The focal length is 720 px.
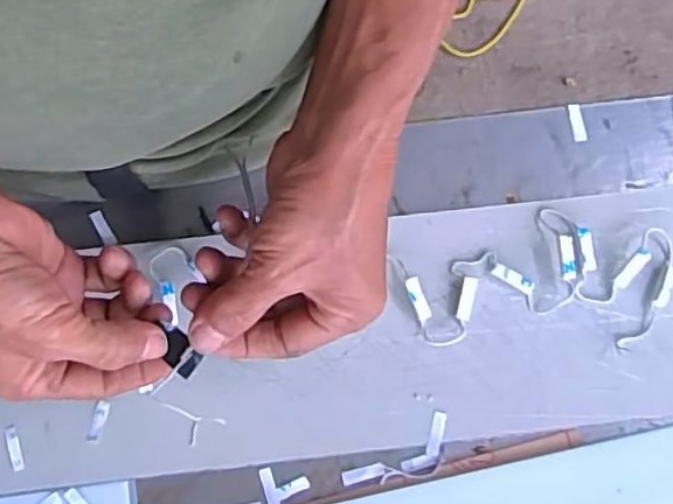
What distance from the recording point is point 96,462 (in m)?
0.402

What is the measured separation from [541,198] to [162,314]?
0.249m

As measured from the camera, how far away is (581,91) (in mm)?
1363

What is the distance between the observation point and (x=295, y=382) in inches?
16.82

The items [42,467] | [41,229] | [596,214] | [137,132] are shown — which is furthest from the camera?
[596,214]

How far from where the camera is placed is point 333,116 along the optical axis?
12.40 inches

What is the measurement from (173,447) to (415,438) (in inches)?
5.54

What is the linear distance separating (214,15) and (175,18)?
0.014 meters

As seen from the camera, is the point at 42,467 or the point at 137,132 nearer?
the point at 137,132

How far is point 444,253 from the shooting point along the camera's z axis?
0.453 metres

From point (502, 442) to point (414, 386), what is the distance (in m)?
0.061

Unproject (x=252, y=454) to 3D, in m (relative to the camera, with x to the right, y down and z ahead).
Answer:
(-0.049, 0.119, 0.417)

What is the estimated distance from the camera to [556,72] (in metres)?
1.377

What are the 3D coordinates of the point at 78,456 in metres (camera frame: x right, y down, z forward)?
(-0.149, 0.119, 0.402)

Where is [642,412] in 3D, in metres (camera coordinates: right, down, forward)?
(0.178, 0.095, 0.443)

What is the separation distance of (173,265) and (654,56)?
1230 mm

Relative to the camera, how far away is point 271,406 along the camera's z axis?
1.386ft

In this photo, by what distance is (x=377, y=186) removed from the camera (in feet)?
1.047

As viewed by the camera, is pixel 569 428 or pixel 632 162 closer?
pixel 569 428

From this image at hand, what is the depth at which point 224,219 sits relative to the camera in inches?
13.99

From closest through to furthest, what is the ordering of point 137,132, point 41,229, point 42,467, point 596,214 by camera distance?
point 137,132
point 41,229
point 42,467
point 596,214

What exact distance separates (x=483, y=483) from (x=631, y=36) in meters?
1.196

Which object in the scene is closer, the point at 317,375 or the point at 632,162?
the point at 317,375
